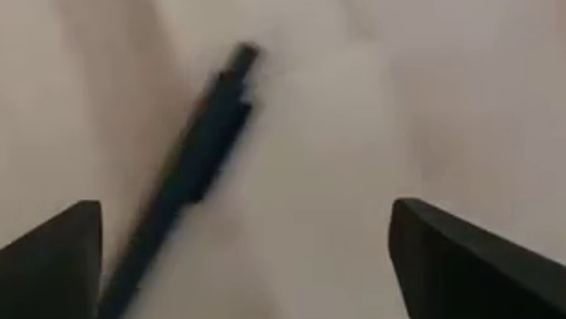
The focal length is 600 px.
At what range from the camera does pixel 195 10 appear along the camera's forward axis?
14.8 centimetres

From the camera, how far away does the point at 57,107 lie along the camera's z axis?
0.148m

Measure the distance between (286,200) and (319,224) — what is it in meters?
0.011

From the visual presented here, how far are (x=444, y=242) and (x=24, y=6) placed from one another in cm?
11.6

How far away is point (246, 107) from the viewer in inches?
5.93

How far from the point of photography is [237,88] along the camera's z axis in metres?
0.150

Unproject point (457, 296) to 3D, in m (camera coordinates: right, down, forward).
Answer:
(0.024, 0.019, 0.090)

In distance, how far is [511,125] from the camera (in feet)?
0.519

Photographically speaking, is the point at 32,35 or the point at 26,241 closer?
the point at 26,241

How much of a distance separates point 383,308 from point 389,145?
0.140 feet

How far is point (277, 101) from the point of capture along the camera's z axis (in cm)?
15.3

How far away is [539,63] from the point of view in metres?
0.156

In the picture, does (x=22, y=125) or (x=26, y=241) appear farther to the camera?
(x=22, y=125)

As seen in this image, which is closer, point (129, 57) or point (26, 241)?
point (26, 241)

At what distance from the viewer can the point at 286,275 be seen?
0.159 meters

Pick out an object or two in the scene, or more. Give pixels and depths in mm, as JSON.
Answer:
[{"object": "dark slim pen", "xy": [185, 173], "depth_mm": 152}]

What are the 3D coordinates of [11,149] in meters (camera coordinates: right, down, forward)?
(-0.072, -0.002, 0.148)

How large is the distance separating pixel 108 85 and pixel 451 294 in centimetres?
9.8
